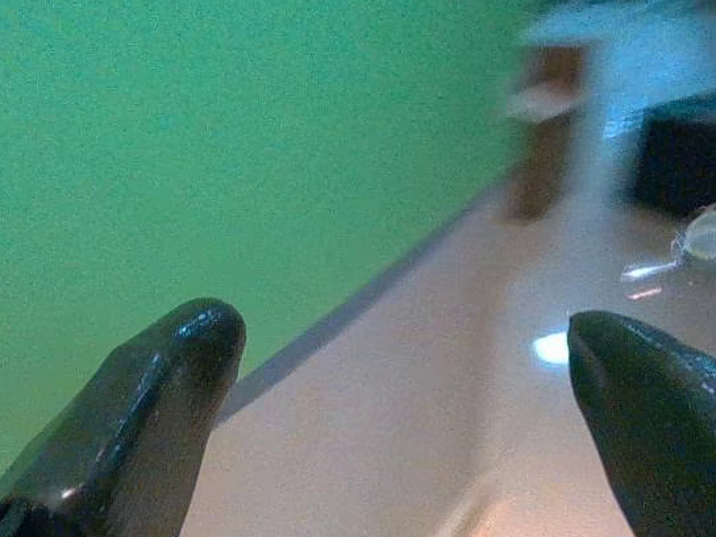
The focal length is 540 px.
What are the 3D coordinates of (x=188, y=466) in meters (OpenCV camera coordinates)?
(-0.025, 0.030, 0.078)

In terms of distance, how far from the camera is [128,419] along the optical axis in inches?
2.54

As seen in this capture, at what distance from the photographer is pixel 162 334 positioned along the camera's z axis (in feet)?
0.273

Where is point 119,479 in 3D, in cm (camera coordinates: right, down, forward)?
(-2.8, 2.5, 6.1)

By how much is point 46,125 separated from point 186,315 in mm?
147

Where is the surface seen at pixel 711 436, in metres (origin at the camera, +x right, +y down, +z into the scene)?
(0.045, 0.021, 0.067)

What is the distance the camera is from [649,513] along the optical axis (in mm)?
77

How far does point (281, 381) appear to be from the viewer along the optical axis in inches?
14.49

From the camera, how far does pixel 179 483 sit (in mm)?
75

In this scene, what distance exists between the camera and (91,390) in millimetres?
72

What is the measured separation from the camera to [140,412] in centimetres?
6.6

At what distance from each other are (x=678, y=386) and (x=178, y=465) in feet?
0.233

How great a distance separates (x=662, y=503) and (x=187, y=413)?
6.9 centimetres

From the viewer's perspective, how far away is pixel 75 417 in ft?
0.218

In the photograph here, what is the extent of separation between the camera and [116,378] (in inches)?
2.83

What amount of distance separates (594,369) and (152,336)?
2.96 inches
